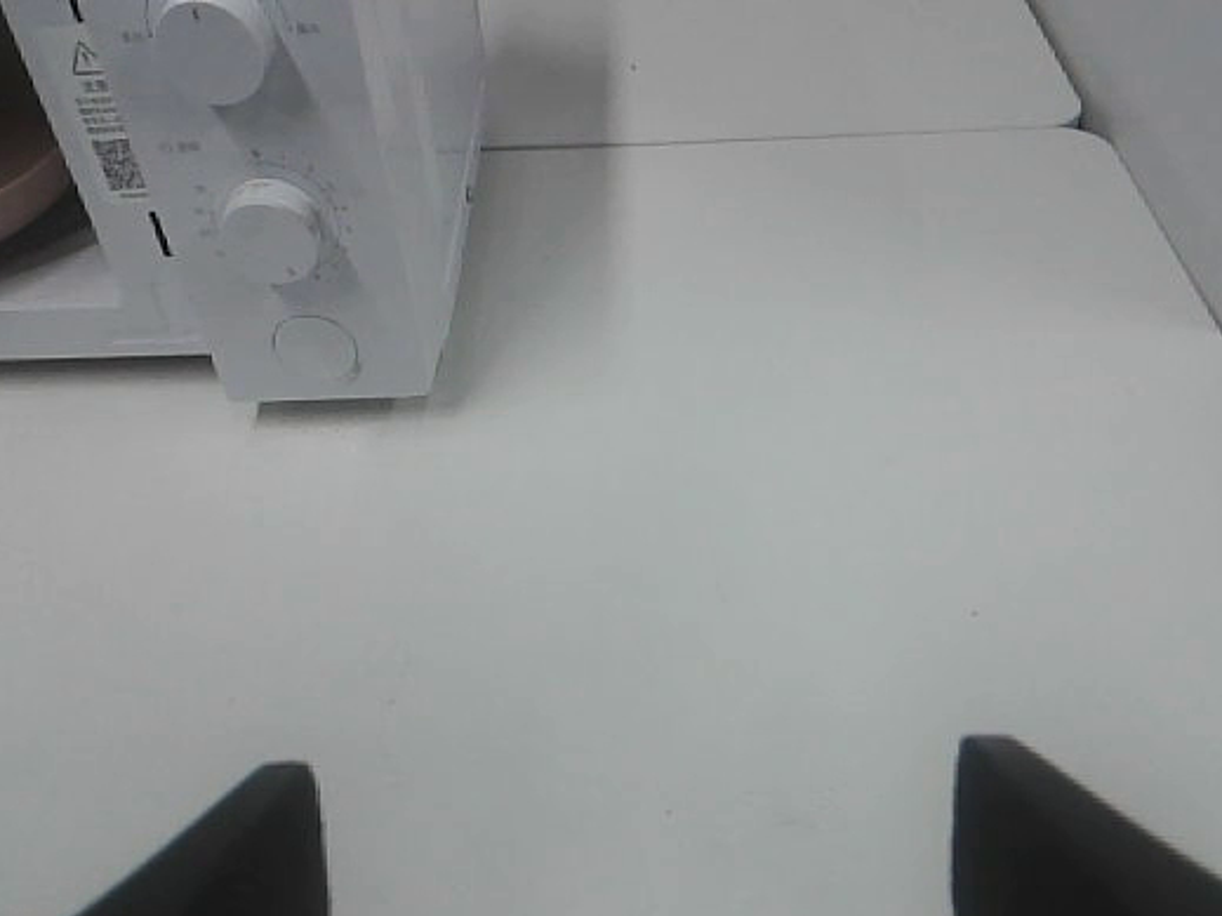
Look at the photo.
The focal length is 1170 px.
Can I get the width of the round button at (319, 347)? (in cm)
3.4 centimeters
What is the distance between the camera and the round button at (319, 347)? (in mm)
491 millimeters
